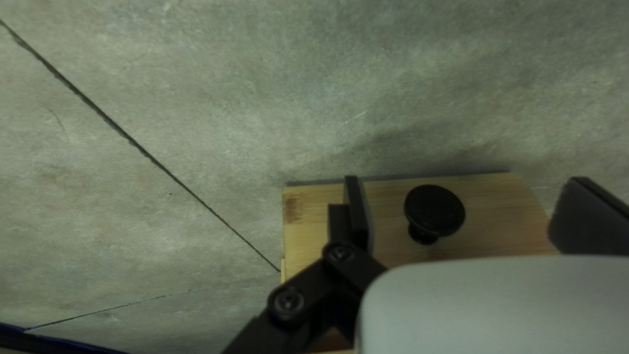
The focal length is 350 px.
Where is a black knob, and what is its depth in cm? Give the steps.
Position in the image: (433, 208)
Edges: (420, 185), (444, 236)
Size in the image = sqrt((444 - 420)**2 + (236 - 185)**2) = 56 px
Real size ~ 3.0 cm
Distance = focal length * real size / size in the image = 350 * 3.0 / 56 = 18.8 cm
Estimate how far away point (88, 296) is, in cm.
33.6
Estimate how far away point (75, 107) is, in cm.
16.1
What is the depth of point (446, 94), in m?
0.178
